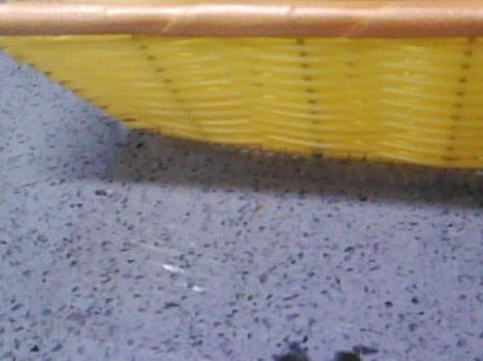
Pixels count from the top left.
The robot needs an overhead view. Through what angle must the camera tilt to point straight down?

56°

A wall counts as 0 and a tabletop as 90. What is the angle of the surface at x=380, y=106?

29°

